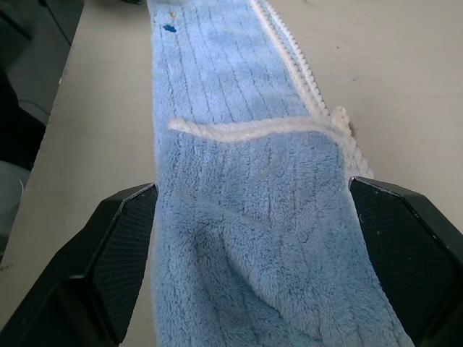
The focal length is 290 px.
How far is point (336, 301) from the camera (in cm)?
10.8
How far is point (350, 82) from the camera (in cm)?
21.4
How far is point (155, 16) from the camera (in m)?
0.259
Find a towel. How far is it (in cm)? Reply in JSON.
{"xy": [247, 189], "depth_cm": 14.1}
